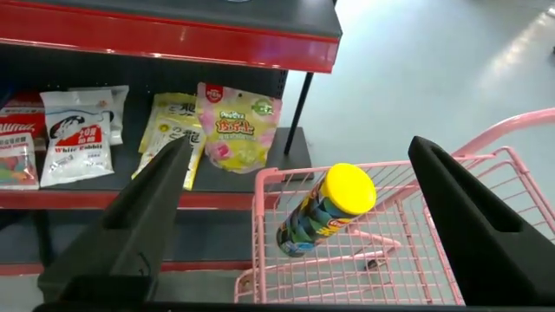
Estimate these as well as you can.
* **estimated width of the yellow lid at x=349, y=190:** 0.068m
